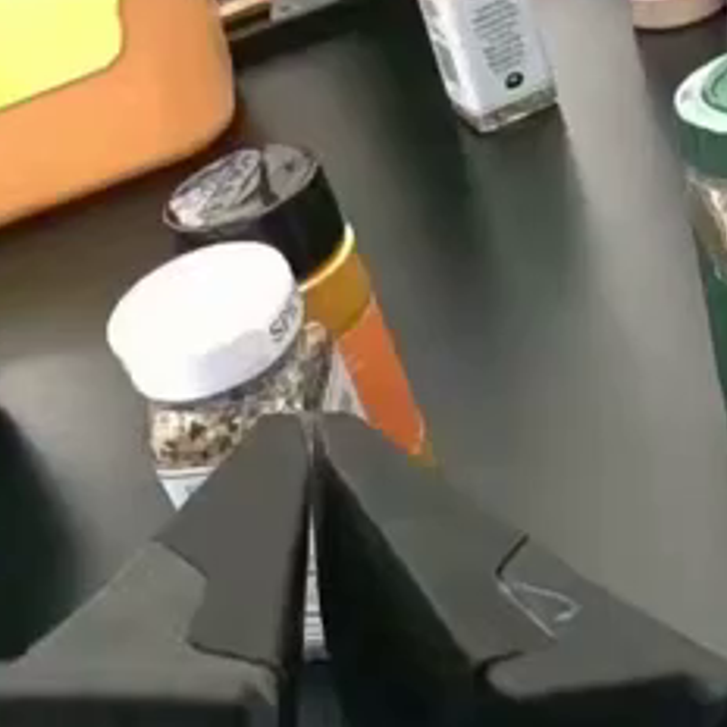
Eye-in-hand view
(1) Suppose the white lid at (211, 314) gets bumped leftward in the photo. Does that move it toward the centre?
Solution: no
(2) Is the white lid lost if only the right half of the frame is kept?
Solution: yes
